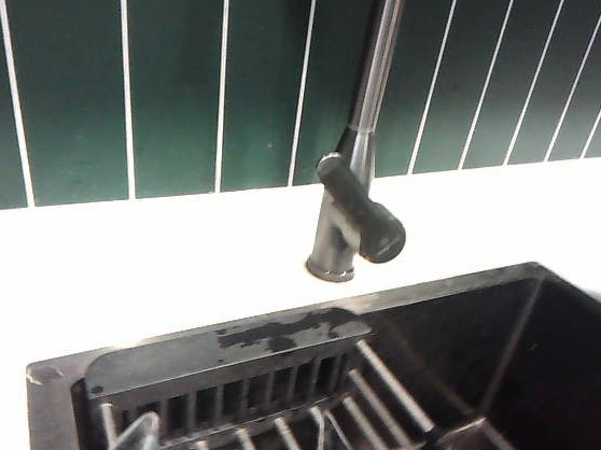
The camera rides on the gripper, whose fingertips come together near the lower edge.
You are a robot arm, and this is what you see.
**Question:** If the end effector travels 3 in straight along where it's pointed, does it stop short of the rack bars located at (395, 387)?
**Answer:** Yep.

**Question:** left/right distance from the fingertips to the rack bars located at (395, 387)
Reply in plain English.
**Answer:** The lateral shift required before the jaws line up with the rack bars located at (395, 387) is 8.6 cm right.

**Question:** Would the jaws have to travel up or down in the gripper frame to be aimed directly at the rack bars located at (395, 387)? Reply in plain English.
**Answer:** In the gripper frame, the vertical direction toward the rack bars located at (395, 387) is down.

